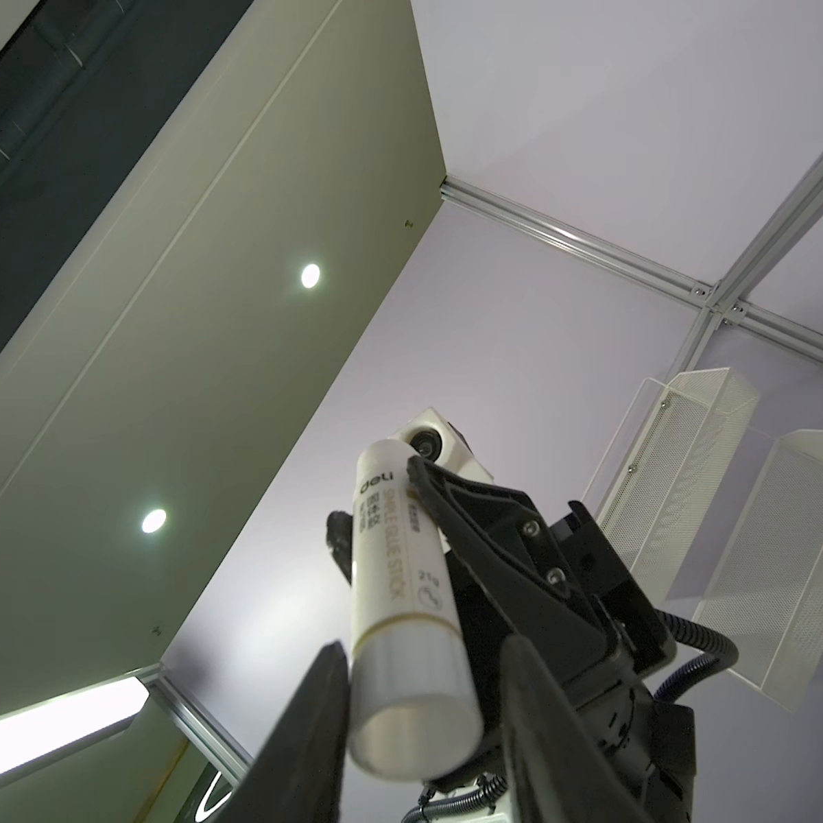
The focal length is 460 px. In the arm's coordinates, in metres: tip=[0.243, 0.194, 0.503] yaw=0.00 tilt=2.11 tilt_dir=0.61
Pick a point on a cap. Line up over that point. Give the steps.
Cap: pixel (411, 712)
Where the gripper would land: (423, 665)
Error right in the image ≈ -0.008 m
Error up in the image ≈ -0.010 m
Image right, in the arm's axes = (cos(yaw), sin(yaw)) = (cos(0.00), sin(0.00)) = (1.000, 0.000)
Image up, in the arm's axes = (-sin(yaw), cos(yaw)) = (0.000, 1.000)
Move = error right × image right + error up × image up = -0.008 × (1.000, 0.000) + (-0.010) × (0.000, 1.000) = (-0.008, -0.010) m
Goal = tip + move = (0.243, 0.194) + (-0.008, -0.010) = (0.235, 0.184) m
Length of the move = √((-0.008)² + (-0.010)²) = 0.013 m
Already lined up (within 0.02 m)? 0.013 < 0.02, so yes
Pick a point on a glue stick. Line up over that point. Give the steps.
Glue stick: pixel (397, 570)
Where the gripper would land: (423, 665)
Error right in the image ≈ 0.011 m (as if seen from straight overhead; perspective puts the point's pixel left of the landing spot)
Error up in the image ≈ 0.001 m
Image right, in the arm's axes = (cos(yaw), sin(yaw)) = (cos(0.00), sin(0.00)) = (1.000, 0.000)
Image up, in the arm's axes = (-sin(yaw), cos(yaw)) = (0.000, 1.000)
Move = error right × image right + error up × image up = 0.011 × (1.000, 0.000) + 0.001 × (0.000, 1.000) = (0.011, 0.001) m
Goal = tip + move = (0.243, 0.194) + (0.011, 0.001) = (0.254, 0.195) m
Length of the move = √(0.011² + 0.001²) = 0.011 m
Already lined up (within 0.02 m)? 0.011 < 0.02, so yes
